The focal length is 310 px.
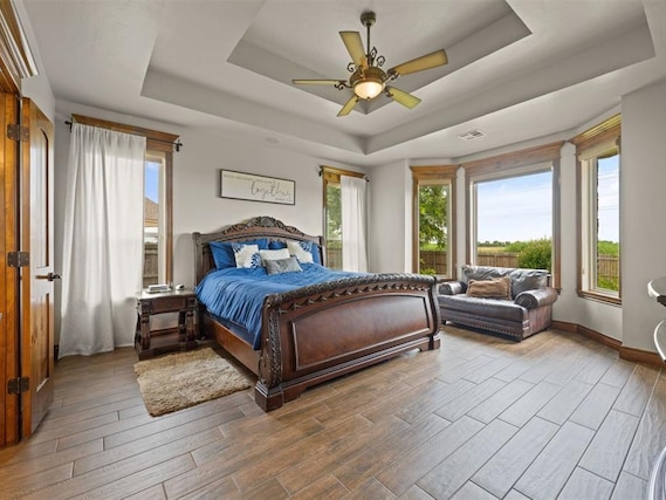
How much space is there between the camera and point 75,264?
345 cm

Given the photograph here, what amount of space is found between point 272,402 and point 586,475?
74.1 inches

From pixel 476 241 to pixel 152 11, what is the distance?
17.1 feet

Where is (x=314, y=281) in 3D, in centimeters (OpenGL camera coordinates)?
(-20, -35, -344)

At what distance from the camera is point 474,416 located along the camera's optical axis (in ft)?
7.16

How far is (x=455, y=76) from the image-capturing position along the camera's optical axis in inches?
133

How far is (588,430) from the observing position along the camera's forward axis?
6.57ft

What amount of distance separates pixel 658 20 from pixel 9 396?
193 inches

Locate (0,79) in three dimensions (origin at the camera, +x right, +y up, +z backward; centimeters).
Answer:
(-182, 93, -174)

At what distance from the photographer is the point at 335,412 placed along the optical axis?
224cm

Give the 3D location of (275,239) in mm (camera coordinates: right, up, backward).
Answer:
(-880, 162, -4853)

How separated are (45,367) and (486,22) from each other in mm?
4595

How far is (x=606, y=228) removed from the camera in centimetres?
391

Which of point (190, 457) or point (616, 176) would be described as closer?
point (190, 457)

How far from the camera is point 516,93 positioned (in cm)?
343

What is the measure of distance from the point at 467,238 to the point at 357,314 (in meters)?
3.47

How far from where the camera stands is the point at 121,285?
3688 millimetres

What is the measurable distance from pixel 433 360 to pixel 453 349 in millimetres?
452

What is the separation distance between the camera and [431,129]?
14.2 ft

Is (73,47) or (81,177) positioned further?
(81,177)

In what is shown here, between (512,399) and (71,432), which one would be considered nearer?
(71,432)

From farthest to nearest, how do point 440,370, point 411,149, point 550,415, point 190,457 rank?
point 411,149, point 440,370, point 550,415, point 190,457

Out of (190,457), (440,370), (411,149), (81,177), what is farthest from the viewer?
(411,149)
